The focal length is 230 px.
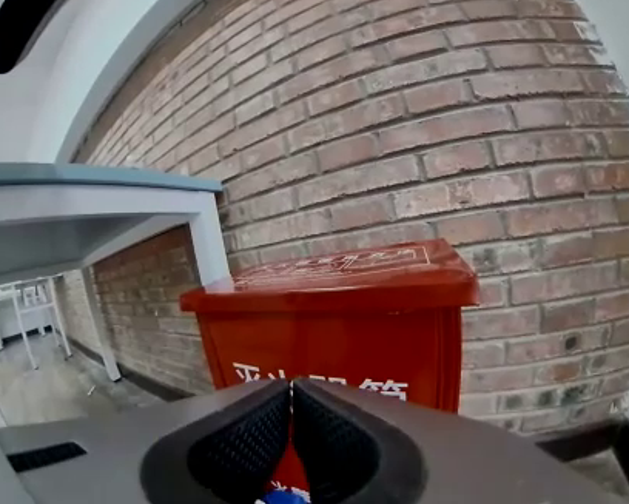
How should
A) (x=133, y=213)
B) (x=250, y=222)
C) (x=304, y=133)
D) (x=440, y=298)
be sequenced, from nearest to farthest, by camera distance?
(x=440, y=298), (x=133, y=213), (x=304, y=133), (x=250, y=222)

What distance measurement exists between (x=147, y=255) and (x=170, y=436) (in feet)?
2.966

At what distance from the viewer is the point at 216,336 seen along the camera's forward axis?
0.300 m

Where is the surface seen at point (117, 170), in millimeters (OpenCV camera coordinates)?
(-330, -144, 306)

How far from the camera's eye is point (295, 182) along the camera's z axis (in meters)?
0.487

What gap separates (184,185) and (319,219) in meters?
0.298

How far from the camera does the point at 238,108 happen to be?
51.9 cm

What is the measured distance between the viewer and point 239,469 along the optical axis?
6.3 centimetres

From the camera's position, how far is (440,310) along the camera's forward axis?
0.185m

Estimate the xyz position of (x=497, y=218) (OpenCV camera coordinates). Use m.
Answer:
(0.315, -0.060, 0.351)

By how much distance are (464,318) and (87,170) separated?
69.0cm

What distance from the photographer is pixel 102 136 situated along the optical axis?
33.24 inches

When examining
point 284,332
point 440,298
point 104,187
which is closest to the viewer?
point 440,298

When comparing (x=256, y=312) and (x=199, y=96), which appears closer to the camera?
(x=256, y=312)

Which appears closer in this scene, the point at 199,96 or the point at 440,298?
the point at 440,298

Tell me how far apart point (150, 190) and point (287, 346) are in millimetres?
384

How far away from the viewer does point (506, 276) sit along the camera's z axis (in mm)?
353

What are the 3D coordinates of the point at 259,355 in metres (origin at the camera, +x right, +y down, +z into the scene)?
(-0.067, 0.129, 0.269)

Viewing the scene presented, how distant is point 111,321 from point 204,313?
1.235m

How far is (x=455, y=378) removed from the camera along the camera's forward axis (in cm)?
18.7

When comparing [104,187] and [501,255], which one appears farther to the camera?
[501,255]

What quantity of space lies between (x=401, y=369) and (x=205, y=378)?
2.466 ft

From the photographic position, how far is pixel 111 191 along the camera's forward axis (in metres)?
0.305
